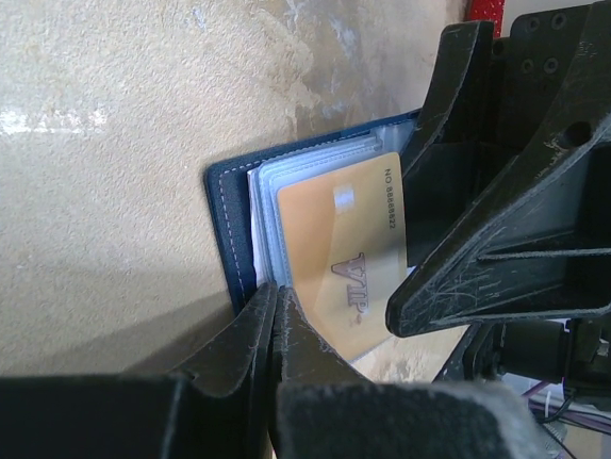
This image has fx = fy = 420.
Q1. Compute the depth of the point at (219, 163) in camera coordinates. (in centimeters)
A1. 13.0 centimeters or so.

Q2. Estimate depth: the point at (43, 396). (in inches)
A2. 1.2 inches.

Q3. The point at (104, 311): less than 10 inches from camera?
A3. yes

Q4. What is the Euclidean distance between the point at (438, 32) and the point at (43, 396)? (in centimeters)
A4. Approximately 30.8 centimeters.

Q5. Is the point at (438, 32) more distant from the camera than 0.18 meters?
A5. yes

